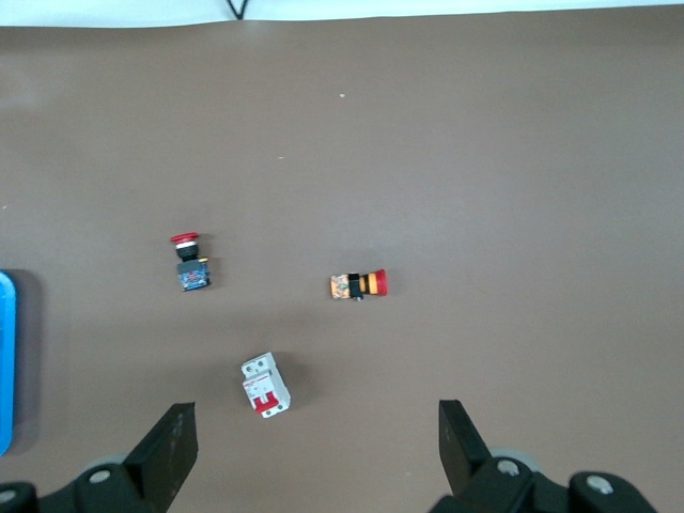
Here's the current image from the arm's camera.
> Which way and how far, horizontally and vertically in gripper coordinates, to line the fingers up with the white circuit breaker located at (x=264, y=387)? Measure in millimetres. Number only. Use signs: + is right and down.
(-89, 149)
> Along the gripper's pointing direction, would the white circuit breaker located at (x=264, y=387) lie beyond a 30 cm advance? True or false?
True
